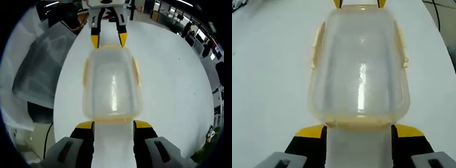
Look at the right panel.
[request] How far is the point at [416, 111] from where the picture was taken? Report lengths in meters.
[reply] 0.177 m
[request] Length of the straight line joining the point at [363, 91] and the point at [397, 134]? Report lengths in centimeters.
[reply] 11.4 cm
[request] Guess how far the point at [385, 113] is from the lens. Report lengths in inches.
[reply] 7.1 in
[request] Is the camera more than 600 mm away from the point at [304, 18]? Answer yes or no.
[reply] No
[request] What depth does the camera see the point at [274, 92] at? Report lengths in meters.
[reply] 0.225 m
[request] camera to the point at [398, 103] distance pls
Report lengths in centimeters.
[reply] 18.4 cm
